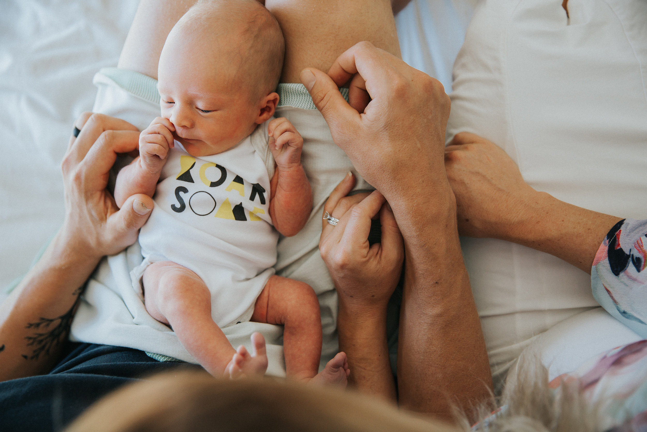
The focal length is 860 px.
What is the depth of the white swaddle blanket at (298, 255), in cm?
67.8
